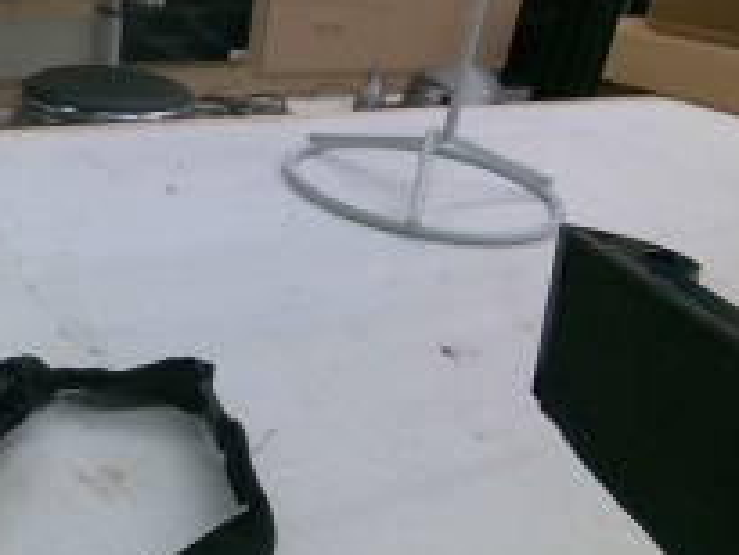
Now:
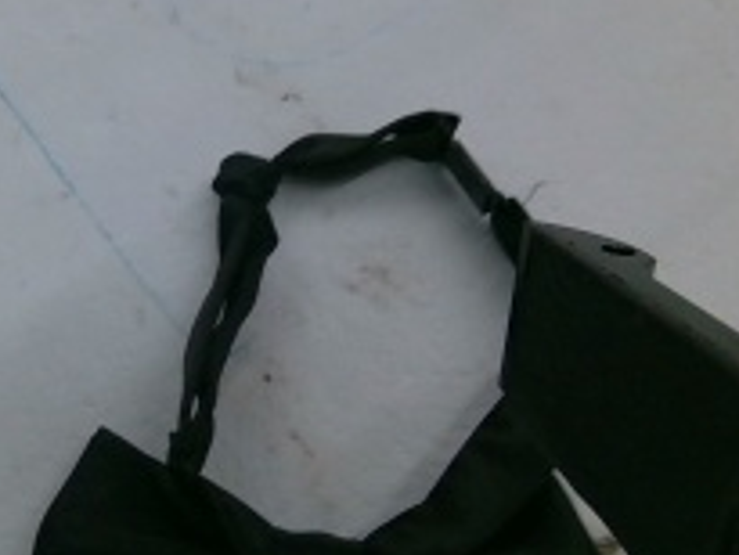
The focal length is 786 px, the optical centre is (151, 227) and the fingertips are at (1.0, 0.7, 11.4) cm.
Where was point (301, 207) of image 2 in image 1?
[67, 417]
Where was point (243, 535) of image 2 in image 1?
out of view
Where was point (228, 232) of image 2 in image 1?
out of view
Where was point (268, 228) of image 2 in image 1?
[24, 401]
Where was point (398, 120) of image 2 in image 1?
[165, 362]
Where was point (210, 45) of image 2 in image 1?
[50, 309]
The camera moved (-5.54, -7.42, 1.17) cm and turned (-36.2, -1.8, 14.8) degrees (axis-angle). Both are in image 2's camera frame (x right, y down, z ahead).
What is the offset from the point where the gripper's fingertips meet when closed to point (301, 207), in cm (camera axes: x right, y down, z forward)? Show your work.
Match in image 1: (67, 417)
Lens distortion: small
With the camera's turn undone = (67, 417) rotated by (36.2, 1.8, -14.8) degrees = (75, -81)
Disparity in y = -81 - 207 = -288 px
Pixels from centre = -81 - 227 = -308 px
Depth = (focal length * move down - pixels from centre * move ahead) / disparity = (786 * (-7.42) - (-308) * 1.17) / (-288) = (-5832.12 - (-360.36)) / (-288) = -5471.76 / (-288) = 19.0 cm
Right of the camera = (x - centre x) * depth / focal length = (301 - 151) * 19.0 / 786 = 3.6 cm
Down from the camera = (y - centre y) * depth / focal length = (207 - 227) * 19.0 / 786 = -0.5 cm
Offset = (right, down, depth) - fingertips = (3.6, -0.5, 19.0) - (1.0, 0.7, 11.4) = (2.6, -1.2, 7.6) cm
Would closing now pinch that exact spot? no
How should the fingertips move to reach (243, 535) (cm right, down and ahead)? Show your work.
Match in image 1: out of view, so can't triangulate
Depth by eye ≈ 14.3 cm
Right of the camera = (x - centre x) * depth / focal length = (243 - 151) * 14.3 / 786 = 1.7 cm
Down from the camera = (y - centre y) * depth / focal length = (535 - 227) * 14.3 / 786 = 5.6 cm
Offset = (right, down, depth) - fingertips = (1.7, 5.6, 14.3) - (1.0, 0.7, 11.4) = (0.7, 4.9, 2.9) cm
Would closing now pinch that exact spot? no
